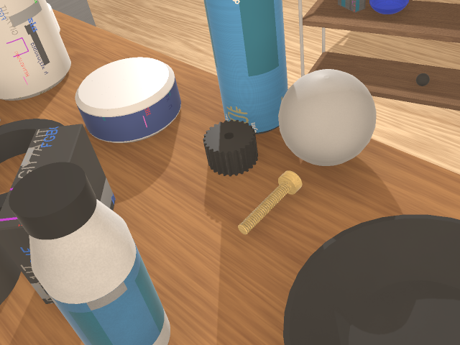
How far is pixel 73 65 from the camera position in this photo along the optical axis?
0.504 metres

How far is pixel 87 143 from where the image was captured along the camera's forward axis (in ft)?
0.994

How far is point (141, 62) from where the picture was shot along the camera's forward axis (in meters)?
0.416

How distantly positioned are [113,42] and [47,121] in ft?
0.576

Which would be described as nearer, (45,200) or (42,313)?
(45,200)

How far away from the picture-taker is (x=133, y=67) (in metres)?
0.412

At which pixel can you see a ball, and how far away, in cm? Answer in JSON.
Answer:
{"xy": [327, 117], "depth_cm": 29.6}

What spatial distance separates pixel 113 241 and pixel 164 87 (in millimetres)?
209

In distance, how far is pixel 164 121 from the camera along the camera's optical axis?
15.41 inches

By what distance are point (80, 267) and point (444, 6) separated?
1.493m

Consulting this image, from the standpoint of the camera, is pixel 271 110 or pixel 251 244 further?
pixel 271 110

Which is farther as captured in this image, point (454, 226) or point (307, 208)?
point (307, 208)

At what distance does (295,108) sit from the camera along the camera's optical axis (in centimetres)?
30.6

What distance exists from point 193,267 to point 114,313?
0.087 metres

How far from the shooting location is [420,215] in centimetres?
26.9

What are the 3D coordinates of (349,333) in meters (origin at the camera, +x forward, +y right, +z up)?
(0.244, 0.061, -0.082)

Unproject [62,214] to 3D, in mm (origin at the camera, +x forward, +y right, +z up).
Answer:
(176, -62, -16)

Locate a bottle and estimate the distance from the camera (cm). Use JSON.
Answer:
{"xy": [88, 259], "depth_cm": 19.1}

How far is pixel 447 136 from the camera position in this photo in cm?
133.6
